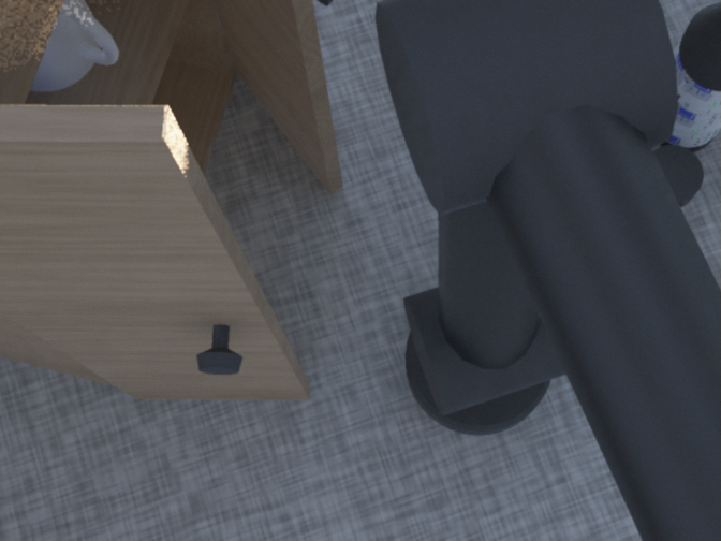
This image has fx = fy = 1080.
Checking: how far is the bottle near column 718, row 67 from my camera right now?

Around 84.2 cm

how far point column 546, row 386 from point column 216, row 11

Around 42.4 cm

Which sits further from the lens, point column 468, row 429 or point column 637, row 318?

Point column 468, row 429

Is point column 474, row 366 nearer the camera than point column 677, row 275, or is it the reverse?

Point column 677, row 275

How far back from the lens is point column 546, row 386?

Around 91.0 cm

